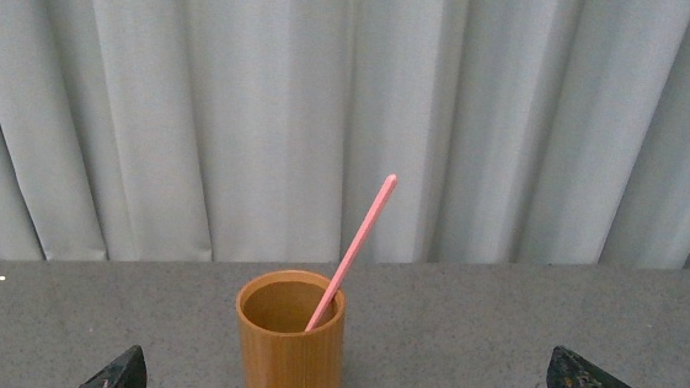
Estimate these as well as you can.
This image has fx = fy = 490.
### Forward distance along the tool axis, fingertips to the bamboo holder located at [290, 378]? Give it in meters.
0.185 m

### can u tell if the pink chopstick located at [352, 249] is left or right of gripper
right

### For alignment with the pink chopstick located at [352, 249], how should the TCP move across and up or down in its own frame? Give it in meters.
0.033 m right and 0.116 m down

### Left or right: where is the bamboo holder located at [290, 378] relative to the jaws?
left

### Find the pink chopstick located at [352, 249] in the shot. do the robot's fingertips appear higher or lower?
lower

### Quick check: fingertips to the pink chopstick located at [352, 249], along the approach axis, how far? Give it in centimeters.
24.6 cm

